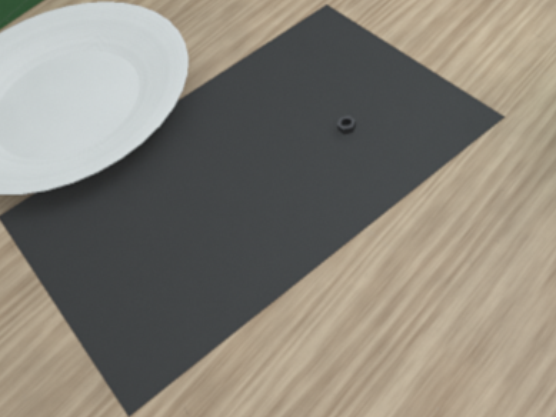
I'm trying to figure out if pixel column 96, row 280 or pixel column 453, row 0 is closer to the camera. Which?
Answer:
pixel column 96, row 280
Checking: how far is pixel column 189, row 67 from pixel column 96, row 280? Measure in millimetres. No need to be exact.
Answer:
221
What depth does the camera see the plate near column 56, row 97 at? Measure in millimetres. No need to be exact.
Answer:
581
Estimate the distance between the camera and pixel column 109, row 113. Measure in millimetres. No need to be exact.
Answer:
555
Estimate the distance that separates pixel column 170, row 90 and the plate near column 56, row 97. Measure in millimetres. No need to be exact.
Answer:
117
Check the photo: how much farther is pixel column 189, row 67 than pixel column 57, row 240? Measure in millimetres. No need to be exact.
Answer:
91
